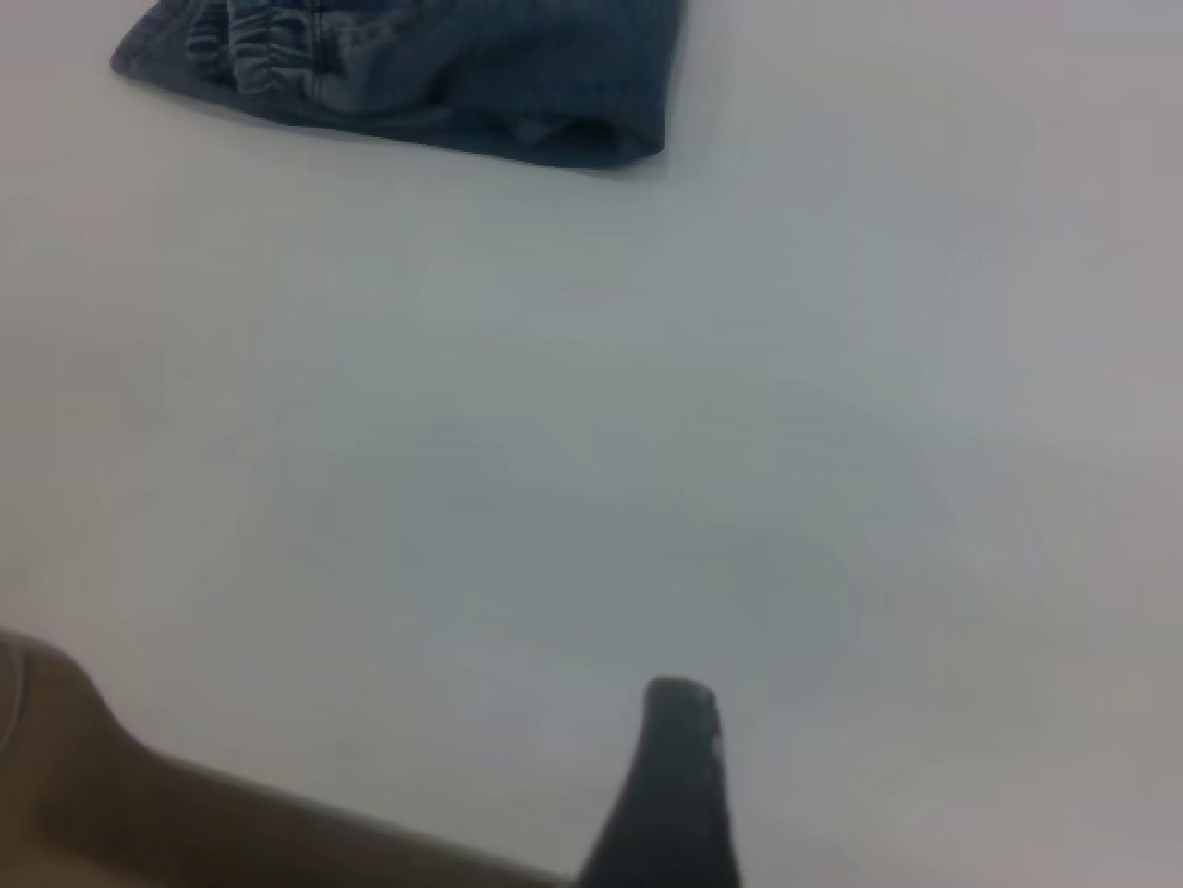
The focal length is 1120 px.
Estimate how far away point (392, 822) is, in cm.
37.0
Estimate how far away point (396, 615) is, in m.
0.405
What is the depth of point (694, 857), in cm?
9.0
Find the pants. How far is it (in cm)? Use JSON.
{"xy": [426, 76], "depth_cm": 49.3}
